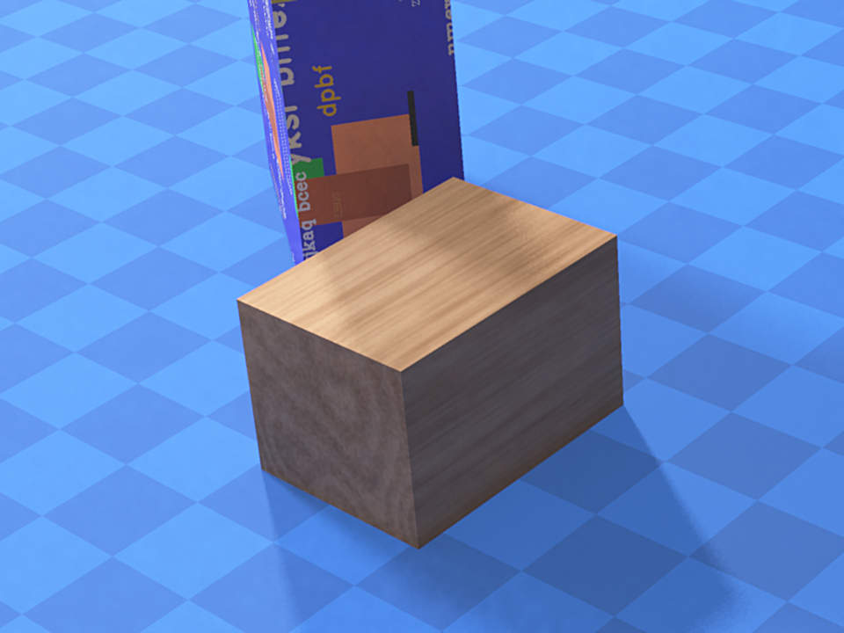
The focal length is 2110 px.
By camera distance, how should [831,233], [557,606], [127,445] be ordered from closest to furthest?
[557,606] → [127,445] → [831,233]

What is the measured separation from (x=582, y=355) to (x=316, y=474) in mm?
59

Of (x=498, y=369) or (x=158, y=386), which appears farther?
(x=158, y=386)

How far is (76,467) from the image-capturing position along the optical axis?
1.439 feet

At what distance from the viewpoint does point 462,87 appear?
0.585 metres

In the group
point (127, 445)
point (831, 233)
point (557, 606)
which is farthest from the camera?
point (831, 233)

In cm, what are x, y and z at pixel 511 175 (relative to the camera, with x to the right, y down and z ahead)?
(2.3, -3.6, 53.7)

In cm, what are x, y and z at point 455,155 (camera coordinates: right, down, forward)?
(0.7, -3.5, 46.1)

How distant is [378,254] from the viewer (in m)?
0.423

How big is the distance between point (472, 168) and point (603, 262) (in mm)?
126

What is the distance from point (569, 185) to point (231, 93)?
115 mm

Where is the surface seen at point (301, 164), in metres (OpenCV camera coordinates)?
(-0.026, -0.033, 0.455)

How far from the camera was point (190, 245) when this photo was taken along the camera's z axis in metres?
0.518

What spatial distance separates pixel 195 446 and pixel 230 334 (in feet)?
0.147

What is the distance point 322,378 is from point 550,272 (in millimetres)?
49

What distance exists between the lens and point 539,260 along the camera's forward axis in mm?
415

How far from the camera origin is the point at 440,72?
45.0 centimetres

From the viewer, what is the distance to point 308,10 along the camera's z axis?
1.437 feet

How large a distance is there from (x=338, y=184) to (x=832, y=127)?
0.152 m

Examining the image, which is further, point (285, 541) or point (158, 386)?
point (158, 386)

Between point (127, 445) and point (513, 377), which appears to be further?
point (127, 445)

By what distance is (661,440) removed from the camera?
43.0cm

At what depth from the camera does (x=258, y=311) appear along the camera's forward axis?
408mm
